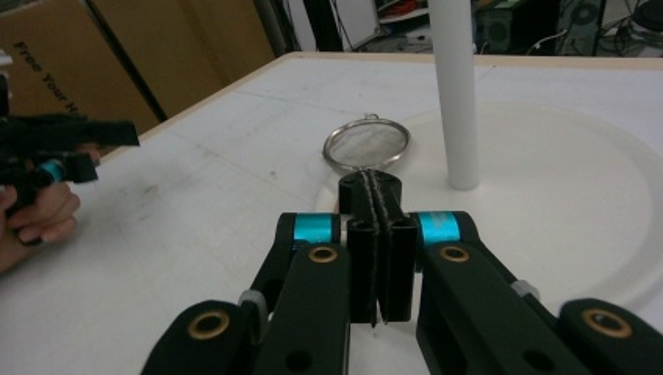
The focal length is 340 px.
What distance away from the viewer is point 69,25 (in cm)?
151.2

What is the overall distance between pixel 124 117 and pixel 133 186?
1.625 m

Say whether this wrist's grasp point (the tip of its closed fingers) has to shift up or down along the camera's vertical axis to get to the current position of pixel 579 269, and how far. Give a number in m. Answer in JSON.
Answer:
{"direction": "down", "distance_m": 0.031}

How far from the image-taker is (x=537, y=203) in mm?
189

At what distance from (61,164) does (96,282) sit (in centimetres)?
9.9

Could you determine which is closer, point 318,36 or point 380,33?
point 318,36

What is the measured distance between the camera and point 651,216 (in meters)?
0.163

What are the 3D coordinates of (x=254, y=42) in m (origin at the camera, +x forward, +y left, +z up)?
(2.009, 0.457, 0.855)

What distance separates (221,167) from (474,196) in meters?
0.265

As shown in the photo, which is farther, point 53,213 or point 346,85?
point 346,85

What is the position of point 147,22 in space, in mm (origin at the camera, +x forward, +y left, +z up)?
(1671, 908, 816)

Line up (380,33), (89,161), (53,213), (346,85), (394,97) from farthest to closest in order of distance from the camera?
1. (380,33)
2. (346,85)
3. (394,97)
4. (53,213)
5. (89,161)

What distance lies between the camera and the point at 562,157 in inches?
8.32

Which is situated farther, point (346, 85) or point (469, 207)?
point (346, 85)

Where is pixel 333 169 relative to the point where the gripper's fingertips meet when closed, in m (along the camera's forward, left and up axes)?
(0.163, 0.007, 0.021)

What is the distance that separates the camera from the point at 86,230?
13.84 inches

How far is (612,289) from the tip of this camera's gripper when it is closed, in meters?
0.120

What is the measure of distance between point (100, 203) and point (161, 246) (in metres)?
0.160

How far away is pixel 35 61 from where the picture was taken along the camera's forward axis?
1.483 meters

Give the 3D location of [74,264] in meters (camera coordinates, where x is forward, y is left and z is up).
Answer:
(0.307, 0.234, -0.071)

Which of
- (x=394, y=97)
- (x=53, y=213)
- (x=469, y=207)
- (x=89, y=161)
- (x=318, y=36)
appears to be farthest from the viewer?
(x=318, y=36)

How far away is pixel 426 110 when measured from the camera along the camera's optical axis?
1.093 ft

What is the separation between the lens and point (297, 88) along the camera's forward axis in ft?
1.627

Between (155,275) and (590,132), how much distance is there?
0.324 metres

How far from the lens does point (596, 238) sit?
0.163 m

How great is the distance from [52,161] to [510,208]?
1.036 feet

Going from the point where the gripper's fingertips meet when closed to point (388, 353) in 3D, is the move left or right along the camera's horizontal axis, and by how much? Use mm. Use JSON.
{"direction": "right", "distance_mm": 19}
